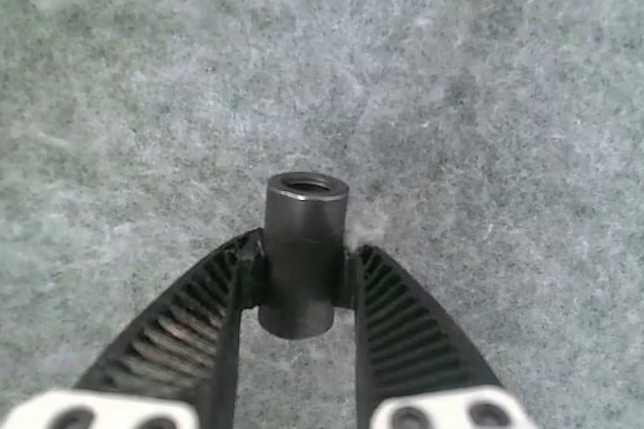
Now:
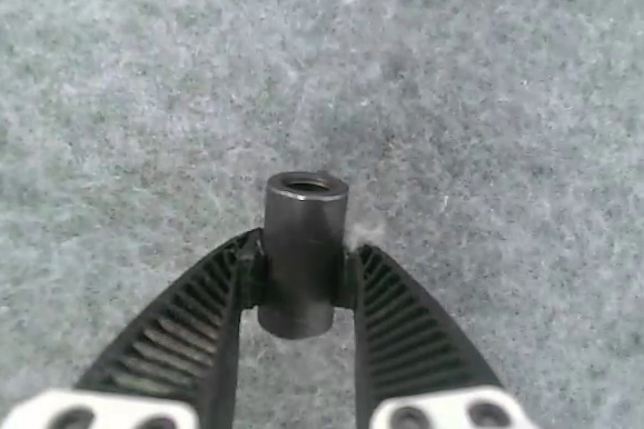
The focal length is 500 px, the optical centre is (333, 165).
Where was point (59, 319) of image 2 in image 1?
[103, 302]
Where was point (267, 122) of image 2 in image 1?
[327, 132]
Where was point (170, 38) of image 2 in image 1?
[243, 38]
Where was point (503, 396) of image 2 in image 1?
on the gripper
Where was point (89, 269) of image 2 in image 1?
[139, 256]
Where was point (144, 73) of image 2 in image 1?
[213, 70]
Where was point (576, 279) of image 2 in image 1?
[605, 320]
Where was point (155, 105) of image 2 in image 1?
[220, 101]
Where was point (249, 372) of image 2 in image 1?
[281, 374]
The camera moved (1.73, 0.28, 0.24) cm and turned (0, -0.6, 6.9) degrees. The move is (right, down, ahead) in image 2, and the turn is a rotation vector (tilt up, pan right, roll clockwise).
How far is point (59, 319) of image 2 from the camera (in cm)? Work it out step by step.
Match in image 1: (103, 302)
Lens distortion: small
Without the rotation = (103, 302) rotated by (0, 0.6, -6.9) degrees = (127, 328)
Shift in x = 127 - 59 = 68 px
Pixels from centre = 127 - 333 = -206 px
Depth = (focal length × move right - pixels from centre × move ahead) / shift = (500 × 1.73 - (-206) × 0.24) / 68 = (865 - (-49.44)) / 68 = 914.44 / 68 = 13.4 cm
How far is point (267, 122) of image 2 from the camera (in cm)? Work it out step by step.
Match in image 1: (327, 132)
Lens distortion: small
Without the rotation = (327, 132) rotated by (0, 0.6, -6.9) degrees = (328, 133)
Shift in x = 328 - 267 = 61 px
Pixels from centre = 328 - 333 = -5 px
Depth = (focal length × move right - pixels from centre × move ahead) / shift = (500 × 1.73 - (-5) × 0.24) / 61 = (865 - (-1.2)) / 61 = 866.2 / 61 = 14.2 cm
